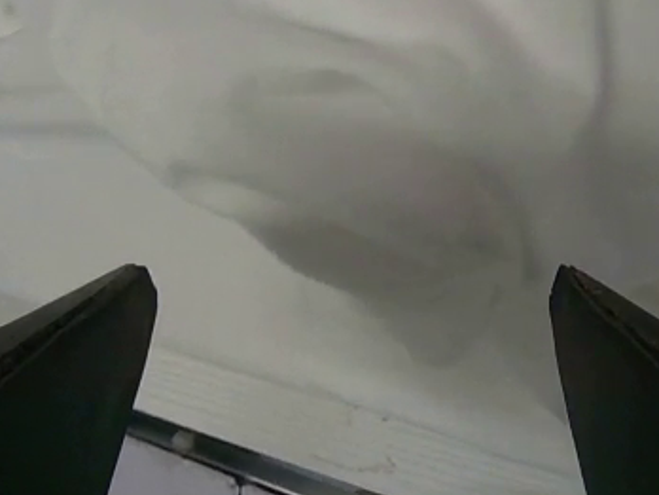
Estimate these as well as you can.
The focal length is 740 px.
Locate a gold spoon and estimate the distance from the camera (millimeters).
Not in this picture
Locate a rumple with one point.
<347, 171>
